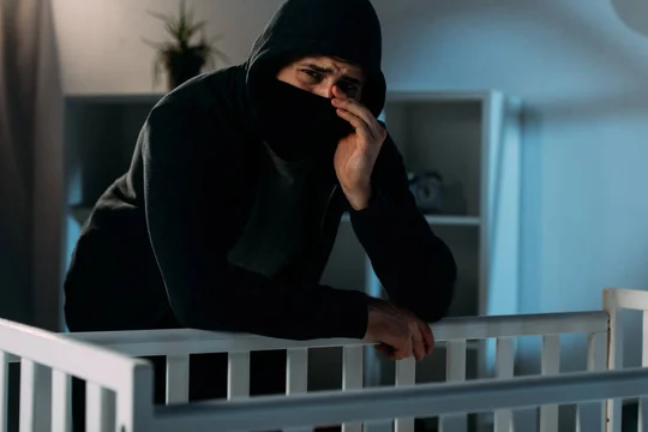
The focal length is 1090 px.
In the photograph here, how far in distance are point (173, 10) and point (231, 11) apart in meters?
0.20

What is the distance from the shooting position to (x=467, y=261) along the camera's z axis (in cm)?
304

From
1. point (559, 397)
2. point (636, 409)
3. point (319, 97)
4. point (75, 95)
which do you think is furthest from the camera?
point (75, 95)

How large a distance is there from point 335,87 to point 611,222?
61.7 inches

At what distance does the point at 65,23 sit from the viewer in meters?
3.54

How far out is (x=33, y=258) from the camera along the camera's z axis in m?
3.51

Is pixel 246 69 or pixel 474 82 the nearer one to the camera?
pixel 246 69

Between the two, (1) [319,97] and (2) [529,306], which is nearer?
(1) [319,97]

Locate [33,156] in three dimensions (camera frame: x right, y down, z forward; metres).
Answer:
(-0.94, -0.19, 3.52)

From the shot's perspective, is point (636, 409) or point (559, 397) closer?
point (559, 397)

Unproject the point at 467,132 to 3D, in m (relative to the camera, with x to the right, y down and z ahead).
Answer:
(0.40, -0.23, 3.02)

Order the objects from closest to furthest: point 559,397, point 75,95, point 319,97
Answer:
point 559,397 → point 319,97 → point 75,95

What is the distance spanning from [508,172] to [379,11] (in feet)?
2.06

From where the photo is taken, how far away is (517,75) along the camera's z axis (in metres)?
2.98

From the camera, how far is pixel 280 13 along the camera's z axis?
60.7 inches

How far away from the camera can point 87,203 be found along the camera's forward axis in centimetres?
321

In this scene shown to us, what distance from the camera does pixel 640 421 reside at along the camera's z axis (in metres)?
1.54

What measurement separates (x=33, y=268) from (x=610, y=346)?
2.20 meters

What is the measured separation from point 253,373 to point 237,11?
5.92ft

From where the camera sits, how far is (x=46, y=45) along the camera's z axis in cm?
356

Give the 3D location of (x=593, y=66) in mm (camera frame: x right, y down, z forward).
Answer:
(721, -400, 2899)

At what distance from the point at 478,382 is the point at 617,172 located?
186cm

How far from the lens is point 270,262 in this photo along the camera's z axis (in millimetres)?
1616
